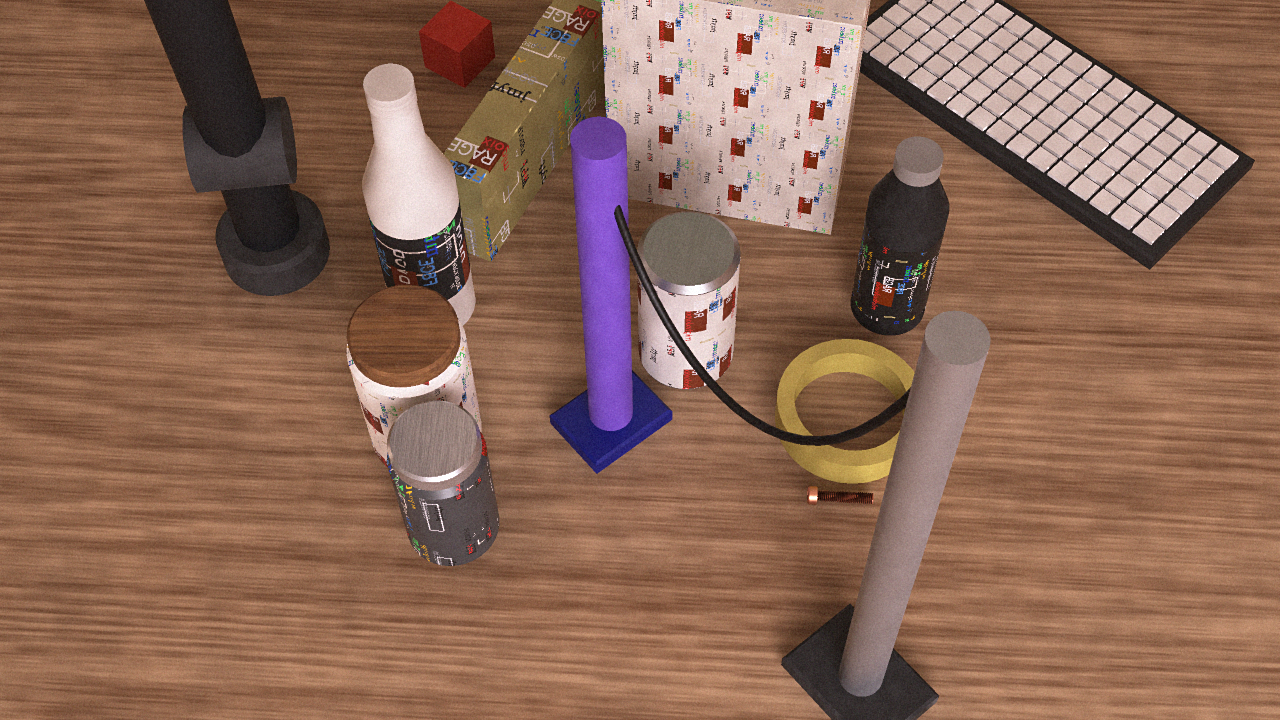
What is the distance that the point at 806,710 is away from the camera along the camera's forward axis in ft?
3.26

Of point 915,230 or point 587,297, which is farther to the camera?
point 915,230

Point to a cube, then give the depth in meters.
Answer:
[457, 44], 1.238 meters

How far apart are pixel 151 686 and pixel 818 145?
55.9 centimetres

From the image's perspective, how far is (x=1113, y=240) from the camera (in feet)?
3.86

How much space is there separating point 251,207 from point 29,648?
0.32 meters

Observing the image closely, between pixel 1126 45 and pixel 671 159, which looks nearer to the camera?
pixel 671 159

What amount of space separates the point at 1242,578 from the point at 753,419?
1.210ft

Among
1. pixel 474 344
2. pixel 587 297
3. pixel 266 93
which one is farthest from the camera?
pixel 266 93

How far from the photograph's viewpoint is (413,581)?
104.3cm

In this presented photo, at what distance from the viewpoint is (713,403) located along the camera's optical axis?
1.11 metres

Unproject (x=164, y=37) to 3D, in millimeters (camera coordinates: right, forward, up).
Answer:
(-278, 948, 188)

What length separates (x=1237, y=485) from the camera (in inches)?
42.31

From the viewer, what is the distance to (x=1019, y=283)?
1.16 m

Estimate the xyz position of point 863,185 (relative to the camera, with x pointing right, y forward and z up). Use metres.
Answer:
(0.167, 1.212, 0.130)

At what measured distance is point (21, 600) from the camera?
1.04 metres

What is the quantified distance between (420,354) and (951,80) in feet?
1.65

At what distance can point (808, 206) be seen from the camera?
1.17 m
